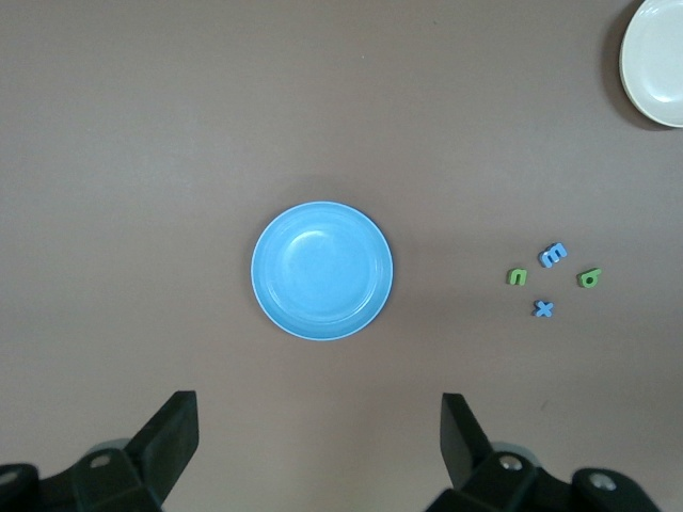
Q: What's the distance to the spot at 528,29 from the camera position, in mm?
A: 582 mm.
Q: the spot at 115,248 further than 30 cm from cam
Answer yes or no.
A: Yes.
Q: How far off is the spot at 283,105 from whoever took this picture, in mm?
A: 576 mm.
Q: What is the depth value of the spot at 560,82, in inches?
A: 23.4 in.
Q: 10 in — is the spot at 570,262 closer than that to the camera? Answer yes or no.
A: No.
